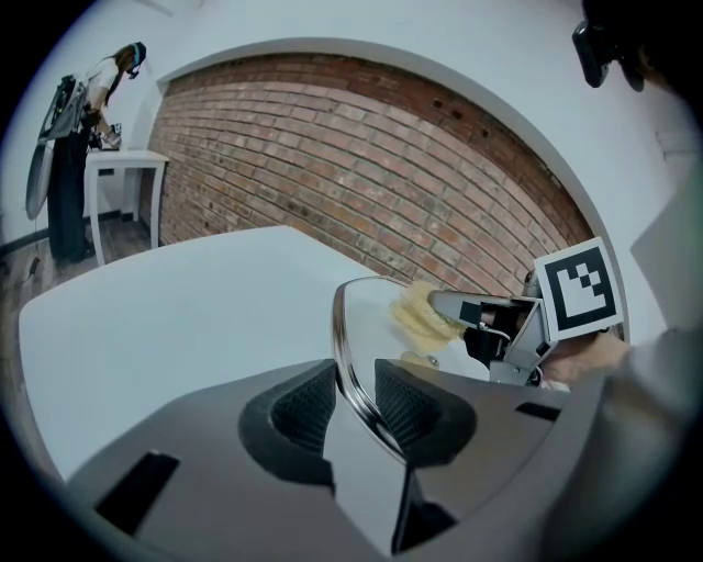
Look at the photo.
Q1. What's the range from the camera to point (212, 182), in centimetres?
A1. 61.8 cm.

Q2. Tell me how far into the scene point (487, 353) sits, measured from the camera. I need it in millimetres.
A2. 142 mm.

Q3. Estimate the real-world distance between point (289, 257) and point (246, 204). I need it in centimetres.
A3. 53.0 cm.

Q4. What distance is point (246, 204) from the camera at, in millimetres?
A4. 624 mm.

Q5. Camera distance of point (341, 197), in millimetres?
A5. 550 mm.

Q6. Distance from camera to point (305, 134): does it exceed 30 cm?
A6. Yes.

